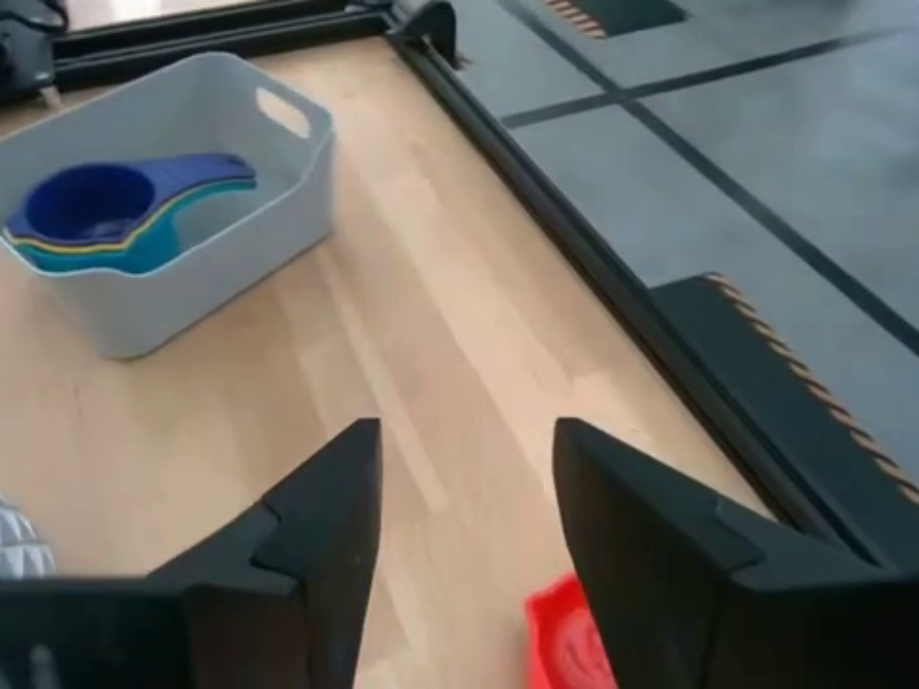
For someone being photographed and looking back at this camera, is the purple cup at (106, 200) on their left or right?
Right.
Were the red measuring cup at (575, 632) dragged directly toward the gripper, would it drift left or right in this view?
Left.
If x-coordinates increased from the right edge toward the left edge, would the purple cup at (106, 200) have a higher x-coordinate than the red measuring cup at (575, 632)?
Yes.
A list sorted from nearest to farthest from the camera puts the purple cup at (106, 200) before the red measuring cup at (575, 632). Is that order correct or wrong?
Wrong.
